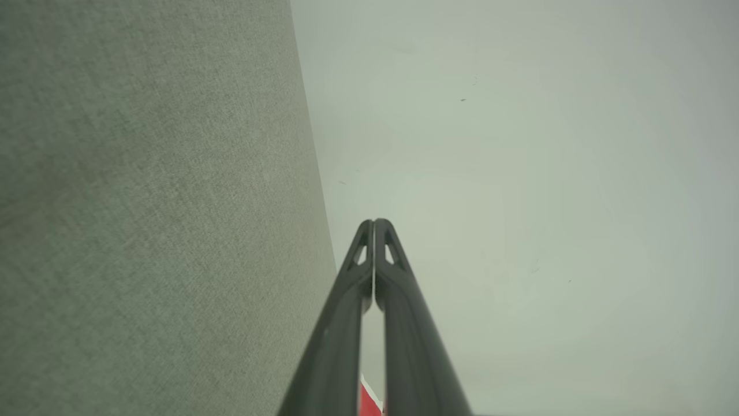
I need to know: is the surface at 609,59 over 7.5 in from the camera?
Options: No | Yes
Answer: Yes
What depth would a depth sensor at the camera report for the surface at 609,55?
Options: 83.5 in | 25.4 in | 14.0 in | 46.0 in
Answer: 14.0 in
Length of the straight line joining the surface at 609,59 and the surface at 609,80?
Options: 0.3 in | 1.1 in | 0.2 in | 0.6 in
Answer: 1.1 in
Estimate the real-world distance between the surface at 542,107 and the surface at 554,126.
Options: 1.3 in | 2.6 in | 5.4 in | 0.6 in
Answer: 1.3 in
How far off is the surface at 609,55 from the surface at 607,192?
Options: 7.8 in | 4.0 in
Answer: 7.8 in
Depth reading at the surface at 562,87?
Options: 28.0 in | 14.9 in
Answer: 14.9 in
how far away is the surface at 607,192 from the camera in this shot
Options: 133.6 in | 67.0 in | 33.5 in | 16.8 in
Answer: 16.8 in
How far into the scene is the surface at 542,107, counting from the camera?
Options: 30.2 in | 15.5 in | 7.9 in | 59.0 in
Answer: 15.5 in
